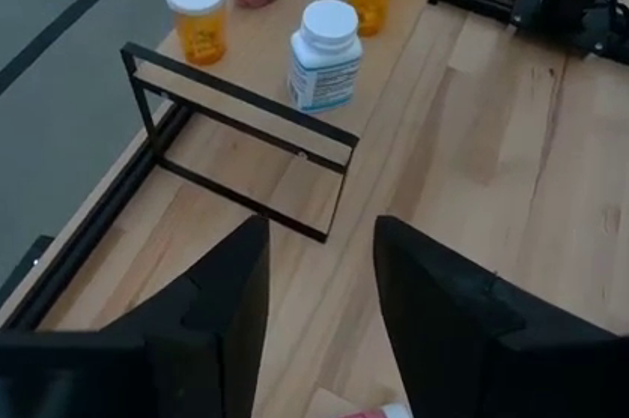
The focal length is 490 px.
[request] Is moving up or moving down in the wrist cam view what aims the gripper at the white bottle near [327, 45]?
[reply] up
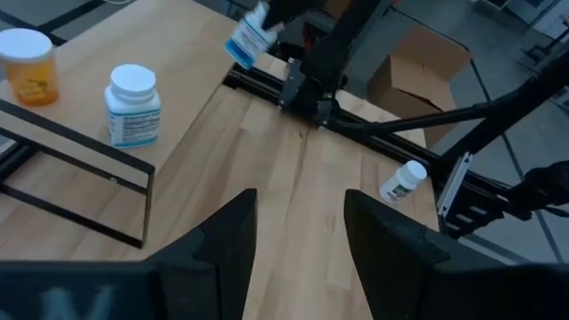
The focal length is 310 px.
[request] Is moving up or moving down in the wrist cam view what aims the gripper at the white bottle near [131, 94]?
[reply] up
